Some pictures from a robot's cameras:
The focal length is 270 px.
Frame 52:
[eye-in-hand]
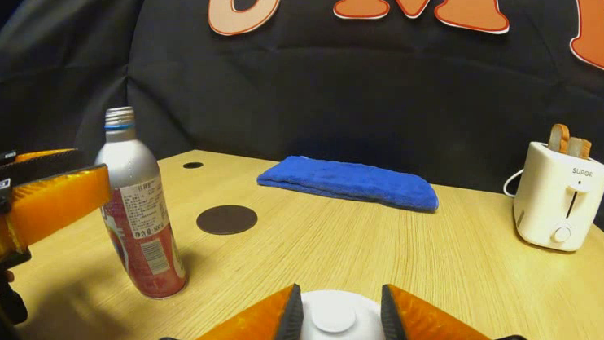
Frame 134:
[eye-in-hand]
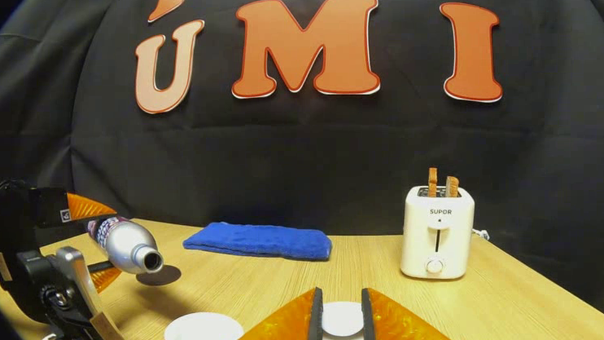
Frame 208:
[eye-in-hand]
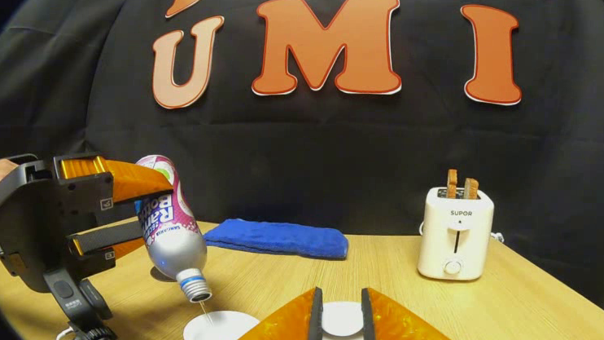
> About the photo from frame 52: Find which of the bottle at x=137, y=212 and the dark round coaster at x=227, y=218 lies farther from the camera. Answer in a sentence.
Checking the bottle at x=137, y=212 against the dark round coaster at x=227, y=218, the farther from the camera turns out to be the dark round coaster.
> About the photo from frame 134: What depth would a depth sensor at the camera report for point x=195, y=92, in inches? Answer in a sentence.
Point x=195, y=92 lies at roughly 28.6 in from the camera.
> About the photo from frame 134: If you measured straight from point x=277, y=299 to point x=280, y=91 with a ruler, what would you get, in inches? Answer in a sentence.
A string stretched from point x=277, y=299 to point x=280, y=91 would measure 21.7 in.
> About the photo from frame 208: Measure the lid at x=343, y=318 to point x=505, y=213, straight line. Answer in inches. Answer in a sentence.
The distance of the lid at x=343, y=318 from point x=505, y=213 is about 25.2 in.
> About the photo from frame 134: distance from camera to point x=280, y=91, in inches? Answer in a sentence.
The z-distance from the camera to point x=280, y=91 is 26.0 in.
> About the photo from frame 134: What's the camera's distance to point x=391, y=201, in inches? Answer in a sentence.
Along the camera's viewing axis, point x=391, y=201 is 24.9 in out.
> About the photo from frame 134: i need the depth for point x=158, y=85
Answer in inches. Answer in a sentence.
Seen from the camera, point x=158, y=85 lies at a depth of 30.4 in.
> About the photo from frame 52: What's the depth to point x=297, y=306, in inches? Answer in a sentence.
The camera depth at point x=297, y=306 is 5.2 in.
